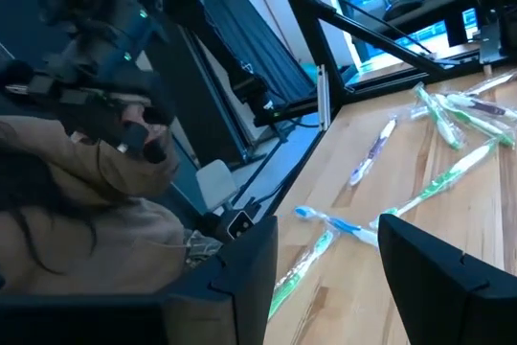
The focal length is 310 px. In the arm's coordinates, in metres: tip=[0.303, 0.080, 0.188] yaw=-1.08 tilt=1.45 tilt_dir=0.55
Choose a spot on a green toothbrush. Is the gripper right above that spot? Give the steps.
Green toothbrush: at (490, 129)
Going straight down, the gripper lands: below the image
Gap right in the image ≈ 0.186 m
Gap up in the image ≈ 0.311 m
Image right, in the arm's axes = (cos(yaw), sin(yaw)) = (cos(-1.08), sin(-1.08)) = (0.471, -0.882)
Image up, in the arm's axes = (-sin(yaw), cos(yaw)) = (0.882, 0.471)
Move = gap right · image right + gap up · image up = 0.186 · (0.471, -0.882) + 0.311 · (0.882, 0.471) = (0.362, -0.018) m
Target = tip + move = (0.303, 0.080) + (0.362, -0.018) = (0.665, 0.062) m
Distance to move = √(0.362² + (-0.018)²) = 0.362 m
Lined up (within 0.02 m)? 0.362 ≥ 0.02, so no
